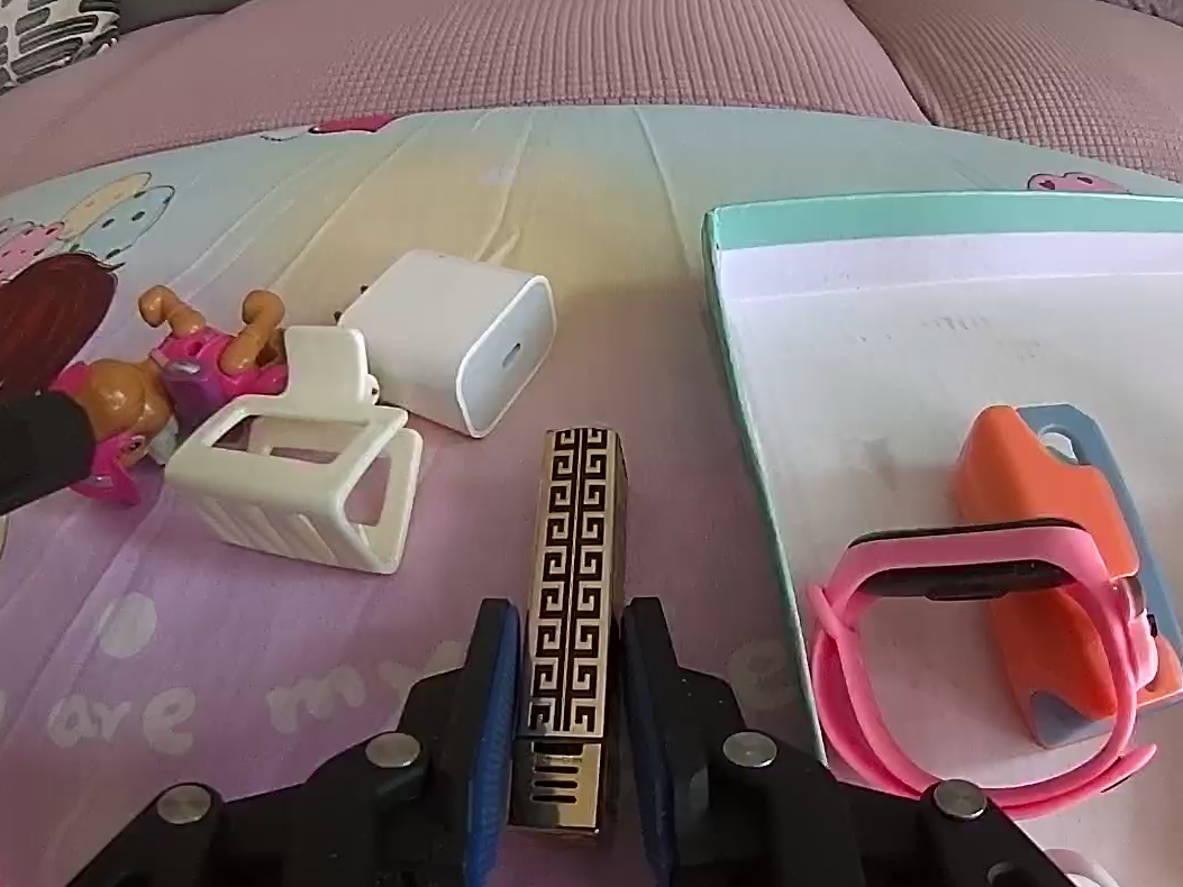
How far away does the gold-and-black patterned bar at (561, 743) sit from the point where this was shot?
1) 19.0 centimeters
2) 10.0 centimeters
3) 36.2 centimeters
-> 2)
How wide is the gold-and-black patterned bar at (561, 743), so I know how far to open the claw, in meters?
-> 0.015 meters.
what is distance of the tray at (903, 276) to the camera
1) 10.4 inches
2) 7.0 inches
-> 2)
